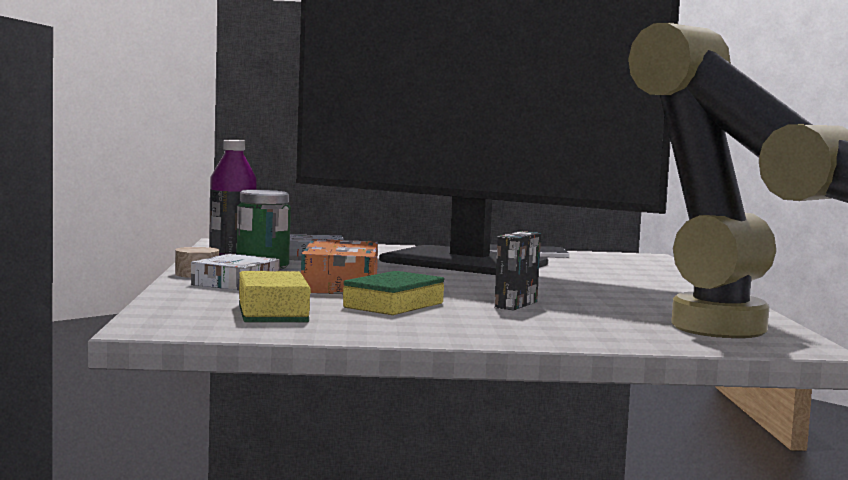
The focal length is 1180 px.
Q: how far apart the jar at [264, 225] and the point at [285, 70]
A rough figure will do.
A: 2 feet.
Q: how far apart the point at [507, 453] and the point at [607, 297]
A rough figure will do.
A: 3 feet.
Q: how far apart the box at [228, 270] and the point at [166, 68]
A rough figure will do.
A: 12 feet.
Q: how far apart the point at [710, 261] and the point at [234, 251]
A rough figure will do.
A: 2 feet.
